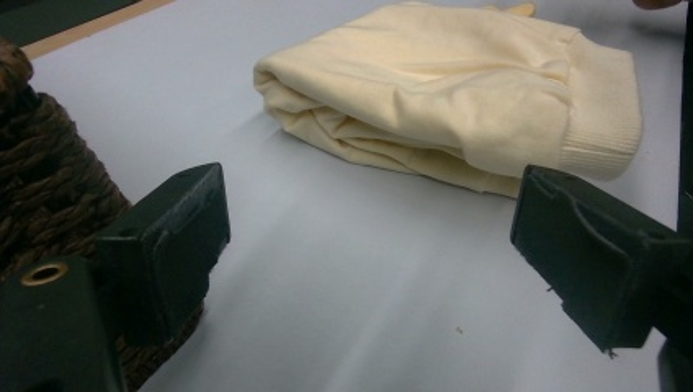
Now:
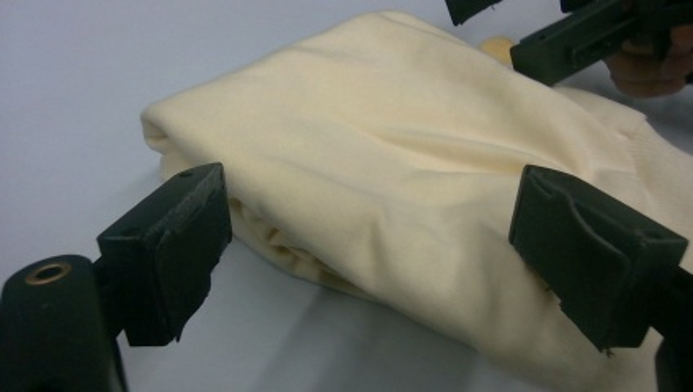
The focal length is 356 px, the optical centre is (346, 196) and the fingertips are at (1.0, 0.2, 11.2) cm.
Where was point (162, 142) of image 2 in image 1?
[266, 84]
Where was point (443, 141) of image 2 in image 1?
[441, 63]
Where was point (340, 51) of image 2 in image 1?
[372, 25]
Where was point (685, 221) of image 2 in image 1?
[605, 85]
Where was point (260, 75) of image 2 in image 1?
[322, 40]
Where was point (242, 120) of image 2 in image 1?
[315, 59]
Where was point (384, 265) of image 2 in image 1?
[404, 111]
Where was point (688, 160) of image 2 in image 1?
[608, 51]
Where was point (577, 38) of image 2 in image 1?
out of view
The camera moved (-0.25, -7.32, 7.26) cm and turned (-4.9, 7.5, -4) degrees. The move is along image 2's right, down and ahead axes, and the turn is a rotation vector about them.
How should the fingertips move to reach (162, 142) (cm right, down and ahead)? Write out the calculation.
Match in image 1: (266, 84)
Lens distortion: small
Without the rotation = (266, 84) rotated by (4.9, -7.5, 4) degrees = (222, 37)
Parallax in y = 37 - 142 = -105 px
Pixels from centre = 37 - 196 = -159 px
Depth = (focal length * move down - pixels from centre * move ahead) / parallax = (356 * (-7.32) - (-159) * 7.26) / (-105) = (-2605.92 - (-1154.34)) / (-105) = -1451.58 / (-105) = 13.8 cm
Right of the camera = (x - centre x) * depth / focal length = (162 - 346) * 13.8 / 356 = -7.1 cm
Down from the camera = (y - centre y) * depth / focal length = (142 - 196) * 13.8 / 356 = -2.1 cm
From the fingertips = (right, down, depth) - fingertips = (-7.1, -2.1, 13.8) - (1.0, 0.2, 11.2) = (-8.1, -2.3, 2.6) cm
Between the fingers? no
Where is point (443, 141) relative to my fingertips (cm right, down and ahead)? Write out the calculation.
Match in image 1: (441, 63)
Lens distortion: small
Without the rotation = (441, 63) rotated by (4.9, -7.5, 4) degrees = (405, 37)
Parallax in y = 37 - 141 = -104 px
Pixels from centre = 37 - 196 = -159 px
Depth = (focal length * move down - pixels from centre * move ahead) / parallax = (356 * (-7.32) - (-159) * 7.26) / (-104) = (-2605.92 - (-1154.34)) / (-104) = -1451.58 / (-104) = 14.0 cm
Right of the camera = (x - centre x) * depth / focal length = (443 - 346) * 14.0 / 356 = 3.8 cm
Down from the camera = (y - centre y) * depth / focal length = (141 - 196) * 14.0 / 356 = -2.2 cm
From the fingertips = (right, down, depth) - fingertips = (3.8, -2.2, 14.0) - (1.0, 0.2, 11.2) = (2.8, -2.4, 2.8) cm
Between the fingers? no
